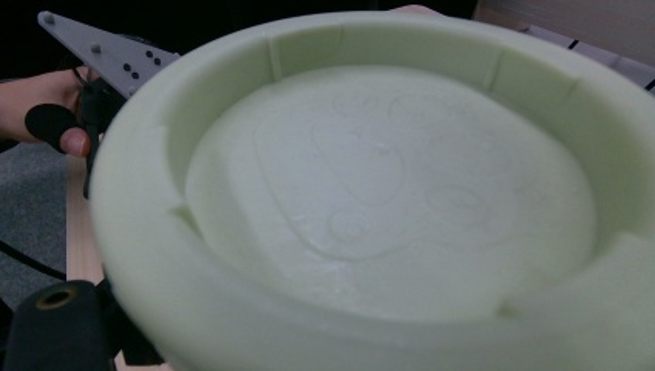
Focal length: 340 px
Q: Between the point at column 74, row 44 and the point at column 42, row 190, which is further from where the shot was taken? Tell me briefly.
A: I'd go with the point at column 42, row 190.
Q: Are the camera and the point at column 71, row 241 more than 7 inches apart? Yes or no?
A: Yes.
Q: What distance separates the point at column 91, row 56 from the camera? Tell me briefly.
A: About 8.7 inches.
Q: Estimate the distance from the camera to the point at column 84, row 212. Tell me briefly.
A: Roughly 12.0 inches.
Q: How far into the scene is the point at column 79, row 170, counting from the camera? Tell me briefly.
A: Depth: 13.6 inches.
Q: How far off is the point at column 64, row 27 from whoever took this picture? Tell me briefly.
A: It's about 8.4 inches away.
